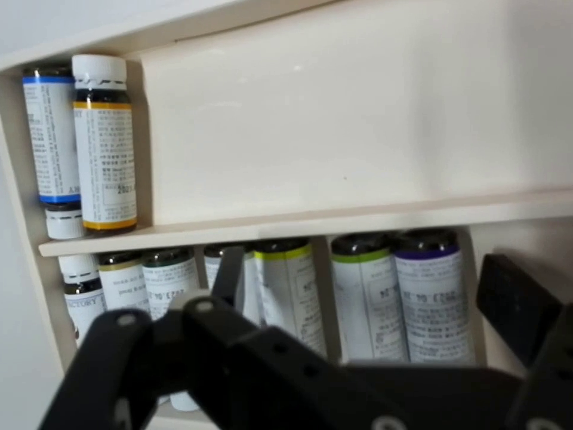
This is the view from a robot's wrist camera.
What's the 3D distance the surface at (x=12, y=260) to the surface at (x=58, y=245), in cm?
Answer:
7.4 centimeters.
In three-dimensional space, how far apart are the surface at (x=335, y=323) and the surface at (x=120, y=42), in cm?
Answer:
15.8 centimeters.
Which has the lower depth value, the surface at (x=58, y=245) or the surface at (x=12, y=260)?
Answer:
The surface at (x=58, y=245).
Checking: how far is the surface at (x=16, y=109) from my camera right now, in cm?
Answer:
21.1 centimeters.
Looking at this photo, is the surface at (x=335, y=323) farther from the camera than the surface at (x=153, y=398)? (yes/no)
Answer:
Yes.
